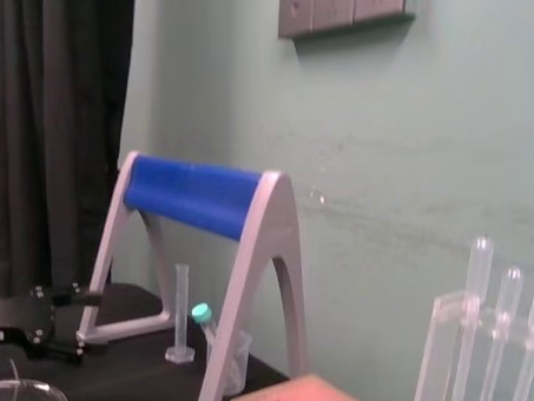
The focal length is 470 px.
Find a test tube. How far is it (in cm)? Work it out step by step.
Position in the image: (180, 353)
Endpoints: (179, 264), (179, 363)
Apparent span = 363 - 264 = 99 px
Actual span ~ 13.9 cm
Distance = focal length * actual span / apparent span = 470 * 13.9 / 99 = 66.0 cm
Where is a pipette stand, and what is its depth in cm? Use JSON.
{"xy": [248, 208], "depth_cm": 45.6}
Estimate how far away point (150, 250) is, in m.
1.422
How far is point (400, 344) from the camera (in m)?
0.775
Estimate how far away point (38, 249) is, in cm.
111.1
